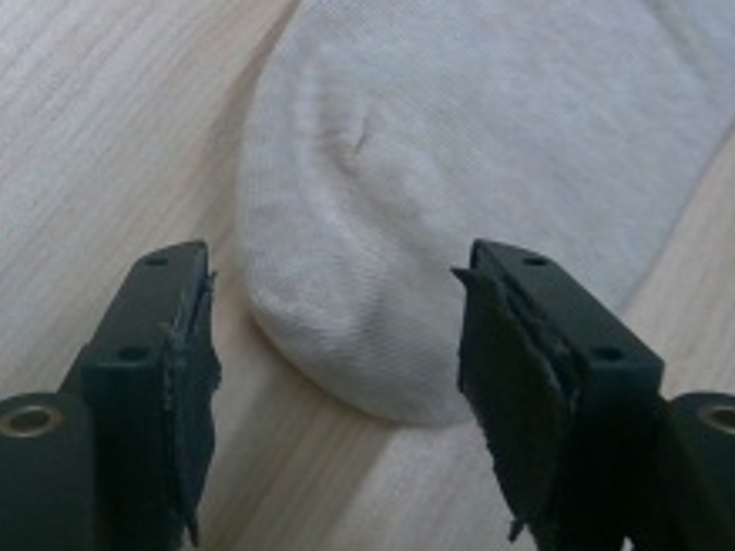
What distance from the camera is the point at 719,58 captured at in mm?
166

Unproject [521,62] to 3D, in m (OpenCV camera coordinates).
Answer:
(0.030, -0.042, 0.151)

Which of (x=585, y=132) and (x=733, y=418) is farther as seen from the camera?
(x=585, y=132)

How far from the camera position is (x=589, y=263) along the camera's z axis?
0.143 meters

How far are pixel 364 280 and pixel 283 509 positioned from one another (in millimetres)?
41

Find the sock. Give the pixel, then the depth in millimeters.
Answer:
[518, 112], 148 millimeters

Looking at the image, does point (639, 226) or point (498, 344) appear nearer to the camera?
point (498, 344)

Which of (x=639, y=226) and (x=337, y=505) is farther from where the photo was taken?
(x=639, y=226)

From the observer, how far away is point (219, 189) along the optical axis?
4.99 inches

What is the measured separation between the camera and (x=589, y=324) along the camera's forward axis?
8.8 centimetres

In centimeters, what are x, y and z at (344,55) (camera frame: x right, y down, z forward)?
(-0.5, -4.2, 14.1)

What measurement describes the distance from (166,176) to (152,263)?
0.110 ft

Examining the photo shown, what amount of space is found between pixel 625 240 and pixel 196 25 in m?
0.091

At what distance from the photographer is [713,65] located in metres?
0.165

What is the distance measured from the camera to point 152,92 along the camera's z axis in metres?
0.128

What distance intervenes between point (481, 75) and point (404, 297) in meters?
0.049

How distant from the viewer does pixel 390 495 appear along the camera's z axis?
12.1 cm

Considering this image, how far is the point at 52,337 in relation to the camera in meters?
0.112
